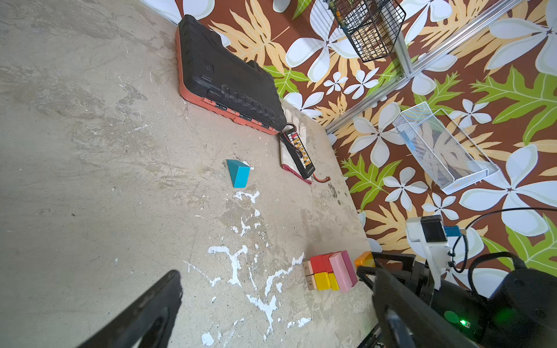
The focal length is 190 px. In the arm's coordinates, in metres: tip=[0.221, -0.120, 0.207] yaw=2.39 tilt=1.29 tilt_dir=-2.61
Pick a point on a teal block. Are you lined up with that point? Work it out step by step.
Teal block: at (238, 169)
Where the gripper would land, going straight down: (140, 321)
Offset right in the picture ≈ 0.070 m
Offset up in the picture ≈ 0.216 m
Picture right, in the arm's axes = (cos(yaw), sin(yaw)) = (cos(2.39), sin(2.39)) = (-0.731, 0.683)
Picture up, in the arm's axes = (-sin(yaw), cos(yaw)) = (-0.683, -0.731)
Move = offset right * picture right + offset up * picture up = 0.070 * (-0.731, 0.683) + 0.216 * (-0.683, -0.731) = (-0.199, -0.110) m
New position = tip + move = (0.221, -0.120) + (-0.199, -0.110) = (0.022, -0.230) m
Length of the move = sqrt((-0.199)^2 + (-0.110)^2) = 0.227 m
Lined up (within 0.02 m)? 0.227 >= 0.02, so no
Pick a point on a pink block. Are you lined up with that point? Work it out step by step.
Pink block: at (337, 261)
Where the gripper would land, going straight down: (140, 321)
Offset right in the picture ≈ 0.287 m
Offset up in the picture ≈ 0.097 m
Picture right, in the arm's axes = (cos(yaw), sin(yaw)) = (cos(2.39), sin(2.39)) = (-0.731, 0.683)
Picture up, in the arm's axes = (-sin(yaw), cos(yaw)) = (-0.683, -0.731)
Move = offset right * picture right + offset up * picture up = 0.287 * (-0.731, 0.683) + 0.097 * (-0.683, -0.731) = (-0.276, 0.125) m
New position = tip + move = (0.221, -0.120) + (-0.276, 0.125) = (-0.055, 0.005) m
Length of the move = sqrt((-0.276)^2 + 0.125^2) = 0.303 m
Lined up (within 0.02 m)? 0.303 >= 0.02, so no
